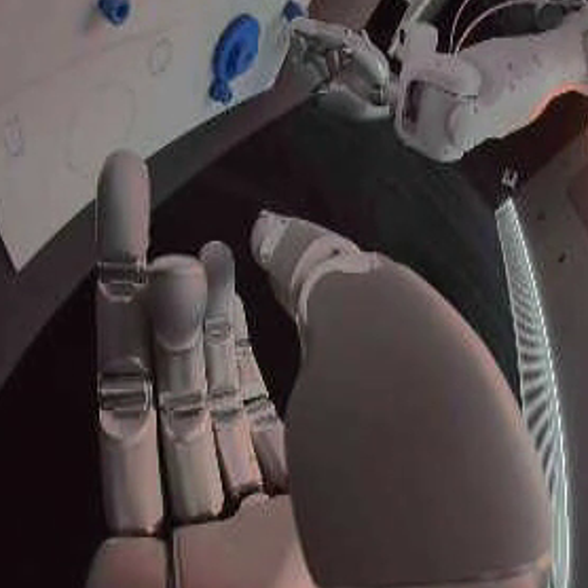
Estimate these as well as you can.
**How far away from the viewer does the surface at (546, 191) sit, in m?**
About 1.961 m.

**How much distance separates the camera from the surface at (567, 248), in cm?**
Its depth is about 151.8 cm.

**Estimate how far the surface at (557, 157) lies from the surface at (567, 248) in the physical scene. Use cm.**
It comes to 109.1 cm.

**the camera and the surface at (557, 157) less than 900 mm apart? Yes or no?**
No.

